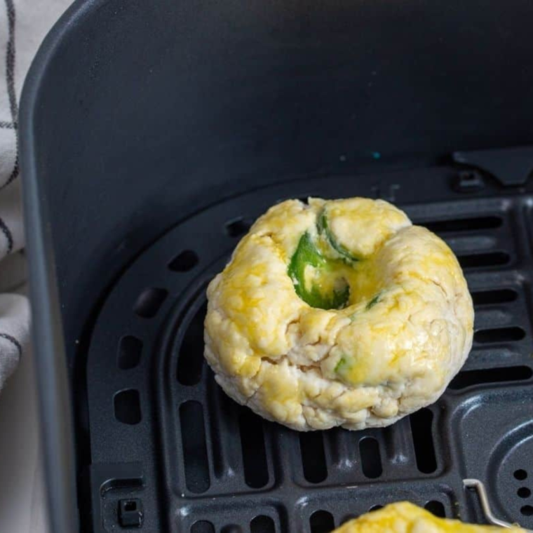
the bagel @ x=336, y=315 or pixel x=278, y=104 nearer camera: The bagel @ x=336, y=315
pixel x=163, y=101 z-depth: 24 inches
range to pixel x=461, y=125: 25 inches
